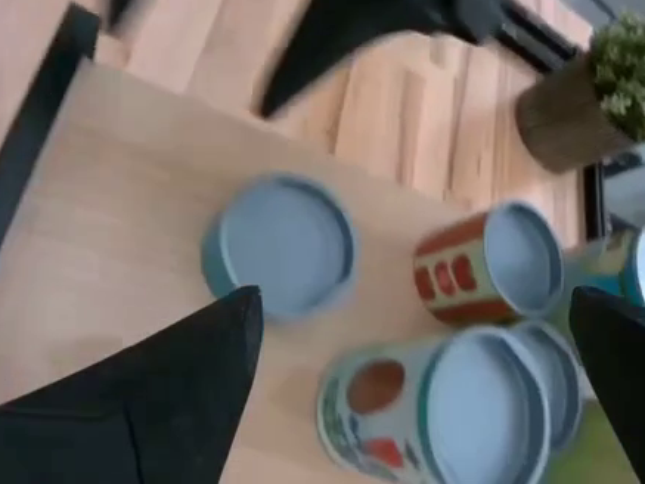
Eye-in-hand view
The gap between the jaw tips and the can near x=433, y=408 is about 7.6 cm.
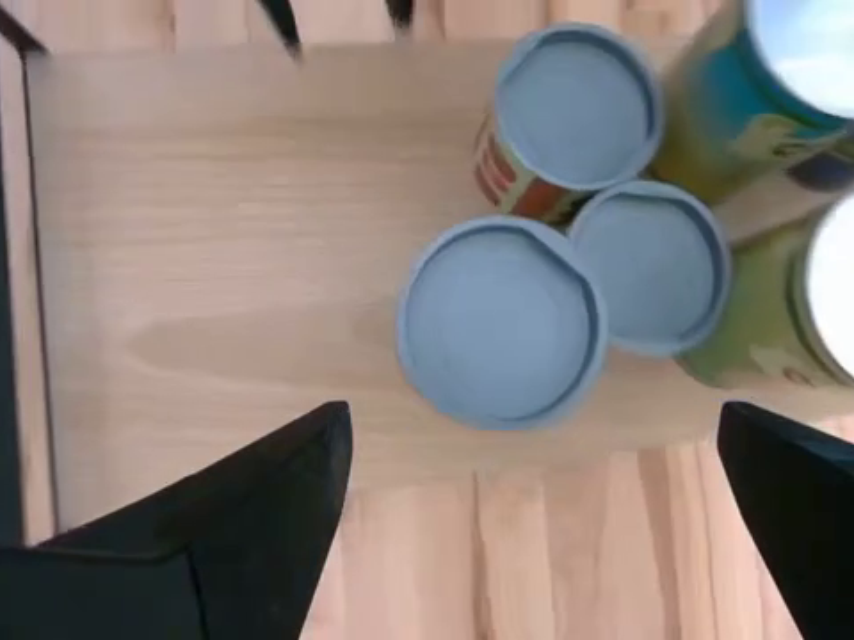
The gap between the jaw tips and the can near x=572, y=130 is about 13.7 cm.
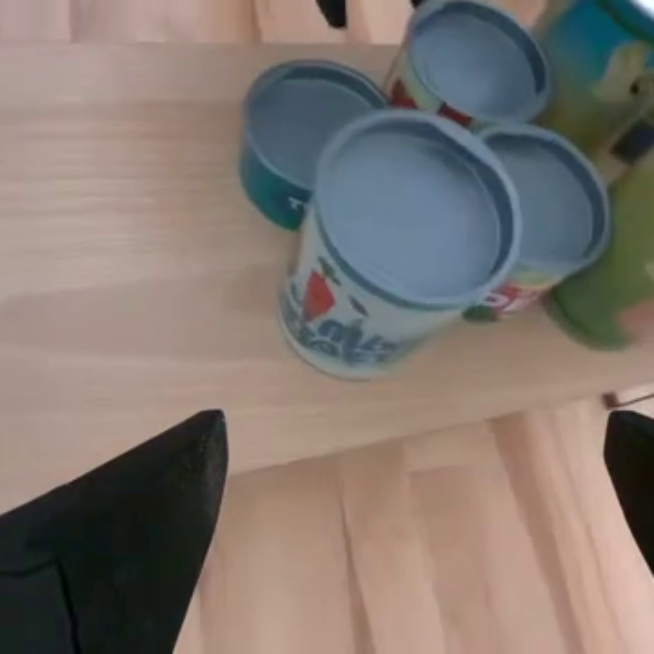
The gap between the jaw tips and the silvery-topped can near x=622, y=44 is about 18.9 cm.
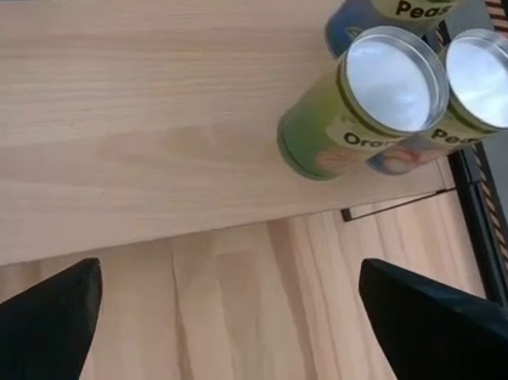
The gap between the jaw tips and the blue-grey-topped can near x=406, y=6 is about 26.0 cm.
